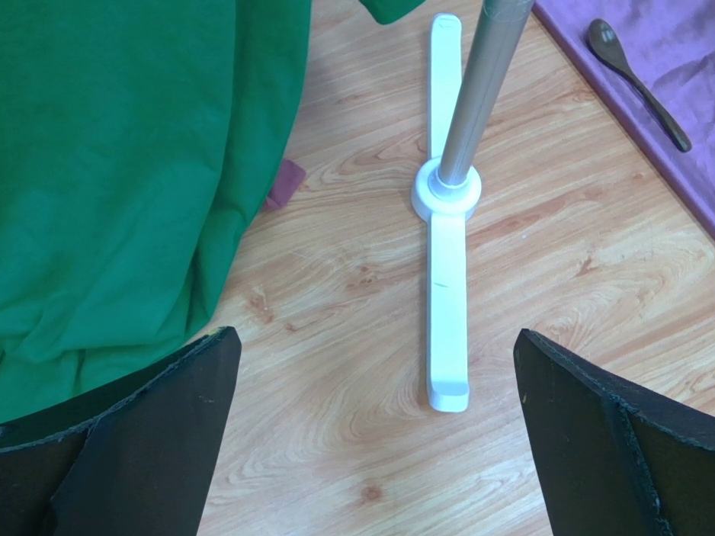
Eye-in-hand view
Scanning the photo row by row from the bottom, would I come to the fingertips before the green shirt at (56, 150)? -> yes
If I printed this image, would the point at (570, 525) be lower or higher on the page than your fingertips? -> lower
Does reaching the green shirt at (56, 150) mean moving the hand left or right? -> left
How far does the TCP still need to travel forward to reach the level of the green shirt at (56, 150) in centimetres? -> 16
